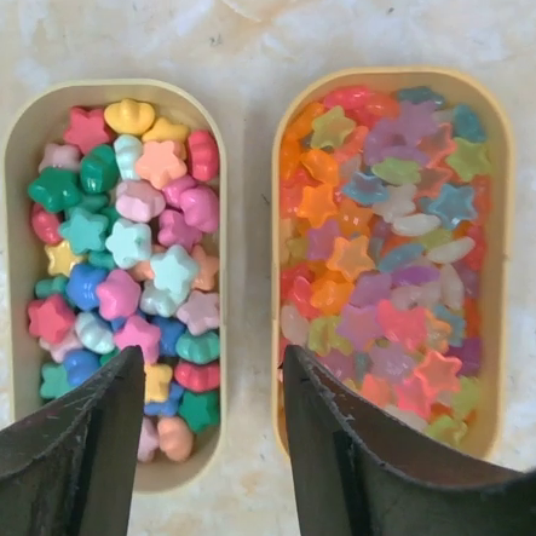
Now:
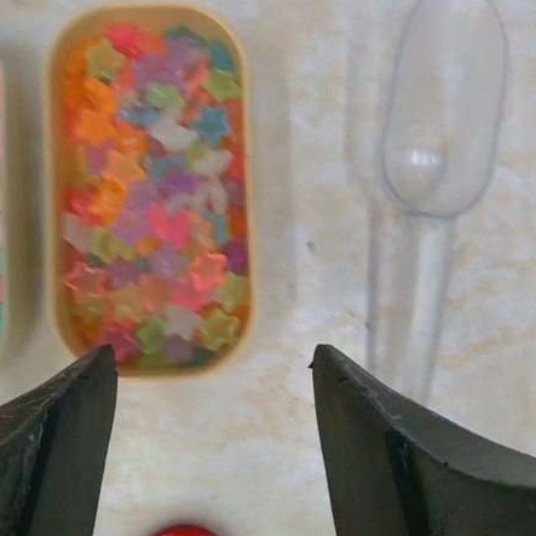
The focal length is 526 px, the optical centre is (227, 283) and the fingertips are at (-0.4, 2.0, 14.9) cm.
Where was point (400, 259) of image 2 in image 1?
out of view
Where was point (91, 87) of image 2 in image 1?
[316, 159]
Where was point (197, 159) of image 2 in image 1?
[434, 247]
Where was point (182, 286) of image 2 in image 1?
[406, 388]
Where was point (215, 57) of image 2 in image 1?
[463, 125]
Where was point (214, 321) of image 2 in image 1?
[440, 426]
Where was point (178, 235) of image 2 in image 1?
[409, 336]
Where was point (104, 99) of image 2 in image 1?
[329, 173]
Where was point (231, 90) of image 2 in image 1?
[480, 166]
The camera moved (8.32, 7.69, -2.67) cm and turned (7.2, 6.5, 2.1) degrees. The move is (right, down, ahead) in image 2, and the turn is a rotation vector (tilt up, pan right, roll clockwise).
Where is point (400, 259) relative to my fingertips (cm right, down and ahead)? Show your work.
In image 1: out of view, so can't triangulate
Estimated depth ≈ 30.8 cm
Right of the camera = (x - centre x) · depth / focal length = (400 - 227) · 30.8 / 526 = 10.1 cm
Down from the camera = (y - centre y) · depth / focal length = (259 - 283) · 30.8 / 526 = -1.4 cm
Offset = (right, down, depth) - fingertips = (10.1, -1.4, 30.8) - (-0.4, 2.0, 14.9) = (10.5, -3.4, 15.9) cm
If I closed now, would that point be between the fingertips? no
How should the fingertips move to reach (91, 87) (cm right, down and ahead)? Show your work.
In image 1: (316, 159)
Lens distortion: small
Corrected for the turn = (316, 159) rotated by (-7.2, -6.5, -2.1) degrees = (251, 226)
Parallax in x = 251 - 91 = 160 px
Pixels from centre = 251 - 227 = 24 px
Depth = (focal length · move right - pixels from centre · move ahead) / parallax = (526 · 8.32 - 24 · (-2.67)) / 160 = (4376.32 - (-64.08)) / 160 = 4440.4 / 160 = 27.8 cm
Right of the camera = (x - centre x) · depth / focal length = (91 - 227) · 27.8 / 526 = -7.2 cm
Down from the camera = (y - centre y) · depth / focal length = (87 - 283) · 27.8 / 526 = -10.4 cm
Offset = (right, down, depth) - fingertips = (-7.2, -10.4, 27.8) - (-0.4, 2.0, 14.9) = (-6.8, -12.4, 12.9) cm
If I closed now, would that point be between the fingertips? no
